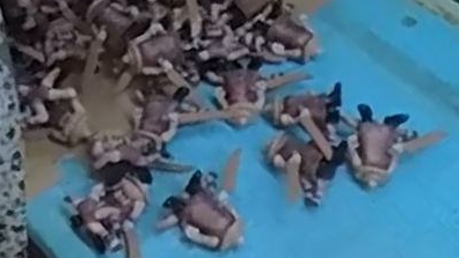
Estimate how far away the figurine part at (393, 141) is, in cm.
58.4
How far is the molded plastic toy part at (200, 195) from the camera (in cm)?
55.7
